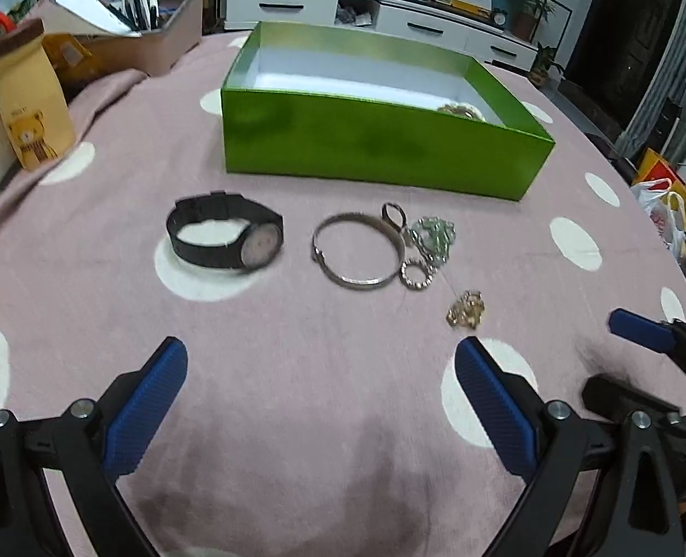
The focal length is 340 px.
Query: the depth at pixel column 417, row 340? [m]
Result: approximately 0.193 meters
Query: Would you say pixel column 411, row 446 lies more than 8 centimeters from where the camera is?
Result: yes
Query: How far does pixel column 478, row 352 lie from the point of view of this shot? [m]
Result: approximately 0.103 meters
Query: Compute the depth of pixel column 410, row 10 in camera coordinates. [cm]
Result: approximately 141.1 centimeters
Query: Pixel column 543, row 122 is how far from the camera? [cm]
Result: approximately 44.8 centimeters
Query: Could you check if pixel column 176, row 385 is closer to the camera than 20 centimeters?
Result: yes
